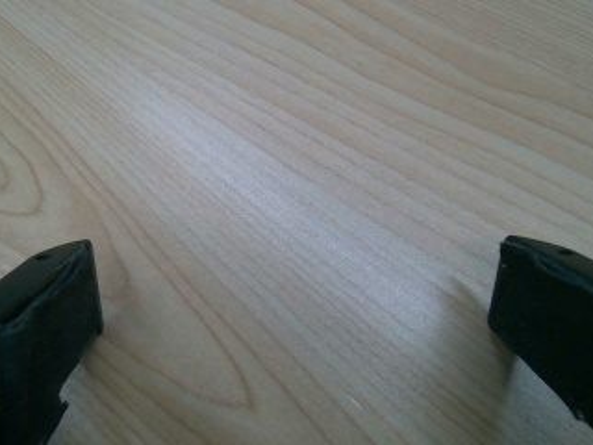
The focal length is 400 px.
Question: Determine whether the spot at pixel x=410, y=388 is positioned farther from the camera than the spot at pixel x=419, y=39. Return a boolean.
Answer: false

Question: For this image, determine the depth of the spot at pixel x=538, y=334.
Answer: about 7.9 centimeters

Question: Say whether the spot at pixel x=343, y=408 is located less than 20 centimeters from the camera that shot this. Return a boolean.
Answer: true

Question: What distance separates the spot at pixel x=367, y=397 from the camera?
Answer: about 8.9 centimeters

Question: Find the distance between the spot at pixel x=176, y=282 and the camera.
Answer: about 9.6 centimeters

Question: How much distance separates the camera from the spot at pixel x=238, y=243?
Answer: about 10.2 centimeters

